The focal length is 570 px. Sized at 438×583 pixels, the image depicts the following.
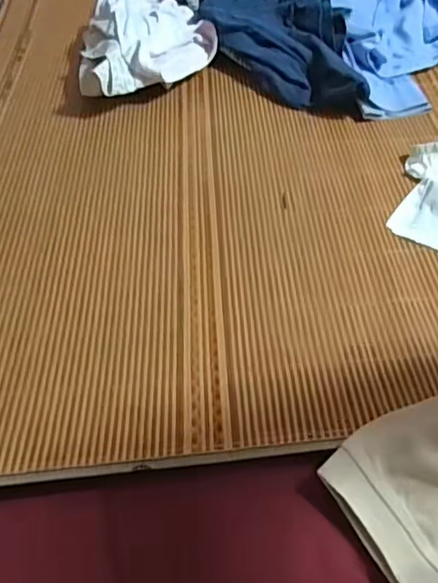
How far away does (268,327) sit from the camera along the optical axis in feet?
1.863

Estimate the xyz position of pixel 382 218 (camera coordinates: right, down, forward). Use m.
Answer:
(0.192, -0.086, 0.656)

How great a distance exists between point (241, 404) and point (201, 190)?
30.1cm

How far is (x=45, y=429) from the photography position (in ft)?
1.680

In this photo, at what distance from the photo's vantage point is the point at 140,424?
0.507 m

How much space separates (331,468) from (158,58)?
60.2 centimetres

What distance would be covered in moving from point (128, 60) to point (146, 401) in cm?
49.5

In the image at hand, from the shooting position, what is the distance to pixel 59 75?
2.872 feet

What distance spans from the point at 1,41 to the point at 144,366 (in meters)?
0.669

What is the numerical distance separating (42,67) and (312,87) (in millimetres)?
421

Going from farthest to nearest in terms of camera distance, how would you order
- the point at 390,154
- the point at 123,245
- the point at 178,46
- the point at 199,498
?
1. the point at 178,46
2. the point at 390,154
3. the point at 123,245
4. the point at 199,498

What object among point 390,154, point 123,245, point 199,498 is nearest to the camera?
point 199,498

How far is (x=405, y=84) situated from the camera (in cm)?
81.9

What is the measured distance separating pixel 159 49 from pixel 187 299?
0.422 meters

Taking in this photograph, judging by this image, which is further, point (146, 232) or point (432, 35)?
point (432, 35)

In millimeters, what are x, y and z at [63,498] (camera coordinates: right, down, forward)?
(-120, 160, 471)

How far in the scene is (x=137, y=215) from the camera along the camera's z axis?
0.686m

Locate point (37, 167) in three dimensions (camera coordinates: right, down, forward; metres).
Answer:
(-0.233, -0.162, 0.749)

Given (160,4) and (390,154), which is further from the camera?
(160,4)

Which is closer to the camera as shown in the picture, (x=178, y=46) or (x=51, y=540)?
(x=51, y=540)

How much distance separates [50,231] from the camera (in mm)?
674

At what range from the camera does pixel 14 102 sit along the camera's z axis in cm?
82.8

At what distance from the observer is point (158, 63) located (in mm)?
789
